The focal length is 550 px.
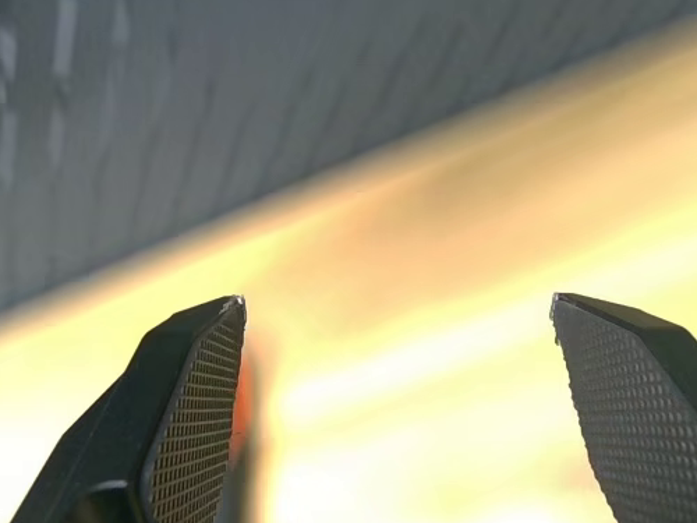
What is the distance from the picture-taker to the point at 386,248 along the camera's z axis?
23.3cm

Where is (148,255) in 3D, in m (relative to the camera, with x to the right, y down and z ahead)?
(-0.099, -0.003, 0.274)

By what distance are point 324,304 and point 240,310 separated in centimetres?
12.9

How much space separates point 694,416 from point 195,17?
183 millimetres

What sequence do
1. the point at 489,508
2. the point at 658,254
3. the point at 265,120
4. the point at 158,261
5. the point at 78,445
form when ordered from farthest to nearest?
1. the point at 158,261
2. the point at 265,120
3. the point at 658,254
4. the point at 489,508
5. the point at 78,445

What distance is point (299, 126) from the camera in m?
0.229

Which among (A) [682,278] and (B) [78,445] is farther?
(A) [682,278]

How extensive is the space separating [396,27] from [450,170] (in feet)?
0.223

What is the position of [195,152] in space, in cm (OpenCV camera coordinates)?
(-6.4, -4.6, 23.0)

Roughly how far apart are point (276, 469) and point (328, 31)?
15.9 centimetres

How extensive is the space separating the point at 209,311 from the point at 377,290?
0.448ft

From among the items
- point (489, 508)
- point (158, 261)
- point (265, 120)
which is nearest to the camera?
point (489, 508)

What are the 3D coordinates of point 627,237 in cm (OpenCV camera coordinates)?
(10.1, -0.9, 19.6)

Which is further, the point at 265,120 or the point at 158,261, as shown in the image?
the point at 158,261

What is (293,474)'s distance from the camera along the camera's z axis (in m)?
0.195

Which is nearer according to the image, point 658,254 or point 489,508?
point 489,508

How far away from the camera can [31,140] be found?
210mm

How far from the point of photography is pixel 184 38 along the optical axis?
0.190 metres

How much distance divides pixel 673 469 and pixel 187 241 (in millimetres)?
239

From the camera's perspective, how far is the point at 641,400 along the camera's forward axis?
74mm

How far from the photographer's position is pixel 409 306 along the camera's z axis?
21.5 centimetres

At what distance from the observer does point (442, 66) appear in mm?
219

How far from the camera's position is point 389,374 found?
0.203 metres
